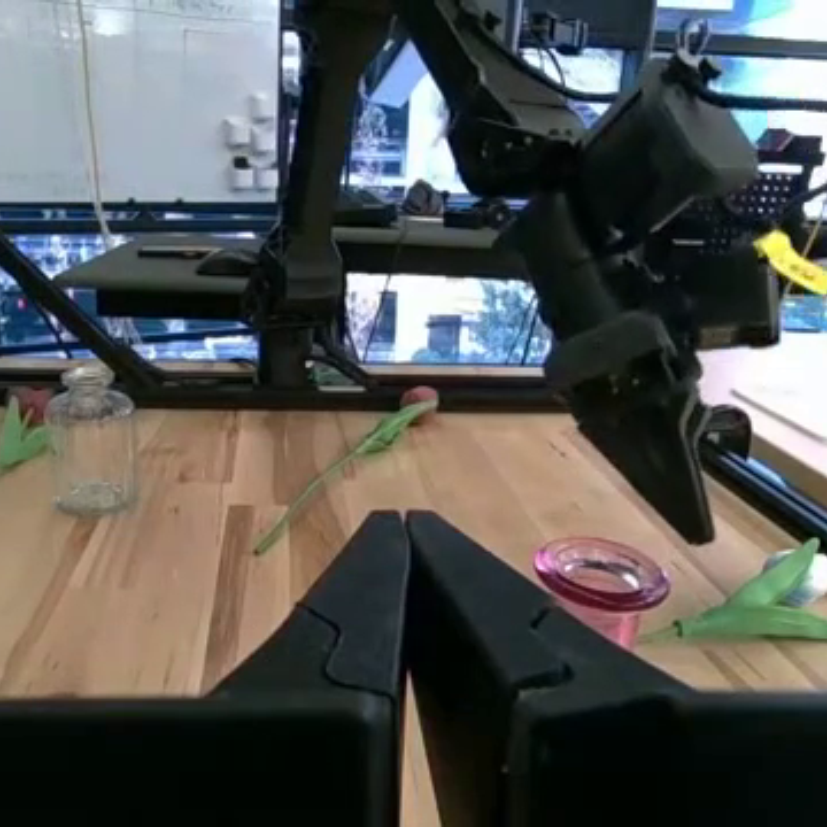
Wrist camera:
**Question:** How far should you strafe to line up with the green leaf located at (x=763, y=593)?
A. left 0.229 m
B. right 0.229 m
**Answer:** B

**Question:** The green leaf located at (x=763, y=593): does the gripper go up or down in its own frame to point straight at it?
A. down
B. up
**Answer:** A

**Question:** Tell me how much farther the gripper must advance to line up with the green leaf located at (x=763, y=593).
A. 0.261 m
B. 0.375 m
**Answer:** A

